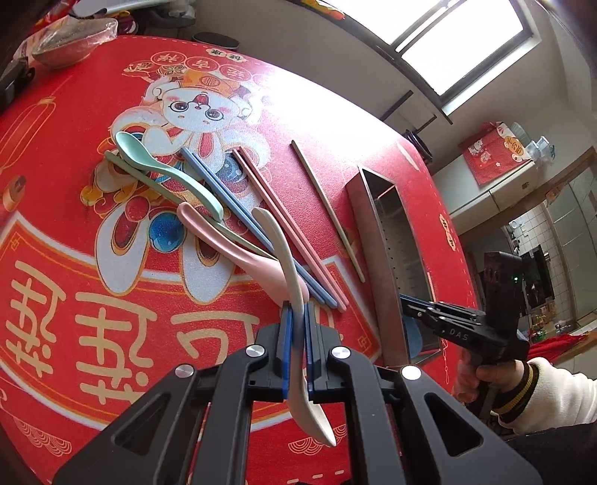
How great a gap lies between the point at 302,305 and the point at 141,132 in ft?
0.839

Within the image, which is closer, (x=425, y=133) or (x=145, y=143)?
(x=145, y=143)

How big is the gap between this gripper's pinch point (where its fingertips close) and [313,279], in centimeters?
9.9

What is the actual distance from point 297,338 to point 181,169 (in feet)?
0.655

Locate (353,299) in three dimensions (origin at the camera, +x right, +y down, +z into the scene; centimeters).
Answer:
(6.5, 5.8, 25.4)

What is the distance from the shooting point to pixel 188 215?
0.181 metres

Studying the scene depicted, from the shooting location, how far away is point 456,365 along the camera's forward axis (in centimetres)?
32.6

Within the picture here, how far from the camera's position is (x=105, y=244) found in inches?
5.54

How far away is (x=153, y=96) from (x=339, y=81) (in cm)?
124.7

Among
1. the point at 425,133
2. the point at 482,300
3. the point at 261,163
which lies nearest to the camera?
the point at 261,163

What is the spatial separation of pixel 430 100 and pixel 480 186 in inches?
30.12

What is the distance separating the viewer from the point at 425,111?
4.143 feet

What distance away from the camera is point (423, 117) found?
1.317 meters

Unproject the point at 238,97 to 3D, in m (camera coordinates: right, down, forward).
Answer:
(-0.095, -0.246, 0.307)

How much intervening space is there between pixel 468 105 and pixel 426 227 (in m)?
1.638

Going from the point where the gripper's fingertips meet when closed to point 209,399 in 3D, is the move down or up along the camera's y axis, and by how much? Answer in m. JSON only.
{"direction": "down", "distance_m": 0.018}

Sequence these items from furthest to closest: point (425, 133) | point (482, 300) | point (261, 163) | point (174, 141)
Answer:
point (482, 300) > point (425, 133) > point (261, 163) > point (174, 141)

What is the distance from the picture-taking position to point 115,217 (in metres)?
0.152

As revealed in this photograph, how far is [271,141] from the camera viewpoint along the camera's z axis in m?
0.296

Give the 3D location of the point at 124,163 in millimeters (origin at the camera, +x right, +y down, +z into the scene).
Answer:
(-168, -83, 167)

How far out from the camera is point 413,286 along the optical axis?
0.998 feet

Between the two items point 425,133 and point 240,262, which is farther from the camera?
point 425,133

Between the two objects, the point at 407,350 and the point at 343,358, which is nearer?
the point at 343,358

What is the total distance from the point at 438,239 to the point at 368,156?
0.255 m

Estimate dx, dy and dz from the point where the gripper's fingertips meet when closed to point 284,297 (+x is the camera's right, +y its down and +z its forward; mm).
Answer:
(-10, 6, 60)

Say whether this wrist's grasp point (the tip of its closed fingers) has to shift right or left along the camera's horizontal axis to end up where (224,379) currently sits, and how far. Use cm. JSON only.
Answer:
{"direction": "left", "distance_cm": 2.3}

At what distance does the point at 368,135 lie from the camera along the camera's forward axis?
503 millimetres
